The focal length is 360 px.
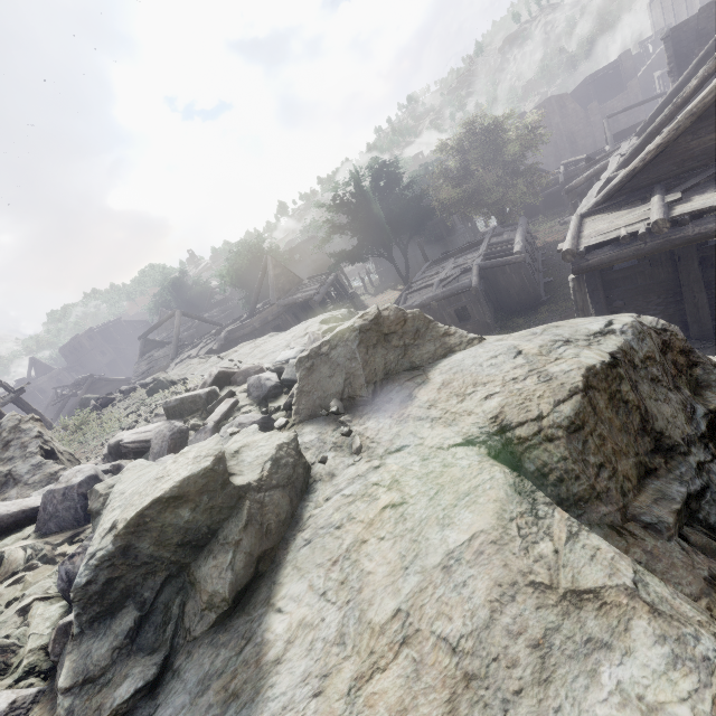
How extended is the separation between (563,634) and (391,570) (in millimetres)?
654

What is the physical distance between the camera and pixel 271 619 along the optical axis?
1607 millimetres

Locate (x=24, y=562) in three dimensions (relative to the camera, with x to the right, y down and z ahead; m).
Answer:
(-2.65, 1.62, 2.85)

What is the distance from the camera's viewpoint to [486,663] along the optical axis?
1.10 meters

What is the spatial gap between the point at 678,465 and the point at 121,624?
3.19m

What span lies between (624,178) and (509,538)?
13.8m

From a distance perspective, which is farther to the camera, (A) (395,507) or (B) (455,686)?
(A) (395,507)

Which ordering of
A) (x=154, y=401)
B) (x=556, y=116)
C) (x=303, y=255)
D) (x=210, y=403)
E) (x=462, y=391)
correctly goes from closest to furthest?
1. (x=462, y=391)
2. (x=210, y=403)
3. (x=154, y=401)
4. (x=303, y=255)
5. (x=556, y=116)

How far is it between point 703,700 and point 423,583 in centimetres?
81

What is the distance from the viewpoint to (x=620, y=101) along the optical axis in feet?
176

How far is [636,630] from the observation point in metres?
1.11

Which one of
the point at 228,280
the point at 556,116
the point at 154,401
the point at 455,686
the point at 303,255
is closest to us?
the point at 455,686

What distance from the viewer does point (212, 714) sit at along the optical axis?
1356 mm

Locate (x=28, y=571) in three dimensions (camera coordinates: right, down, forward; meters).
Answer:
(-2.51, 1.62, 2.73)

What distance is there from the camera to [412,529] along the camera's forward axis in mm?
1677

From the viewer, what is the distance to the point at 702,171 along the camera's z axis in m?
10.0

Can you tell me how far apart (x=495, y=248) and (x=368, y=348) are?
72.4ft

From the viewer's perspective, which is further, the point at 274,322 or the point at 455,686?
the point at 274,322

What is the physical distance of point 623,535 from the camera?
169cm

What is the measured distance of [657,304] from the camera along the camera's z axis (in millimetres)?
12141

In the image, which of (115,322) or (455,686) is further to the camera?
(115,322)

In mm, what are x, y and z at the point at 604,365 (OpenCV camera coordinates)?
(1436, 42, 2084)

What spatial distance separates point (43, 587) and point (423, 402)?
9.77 feet
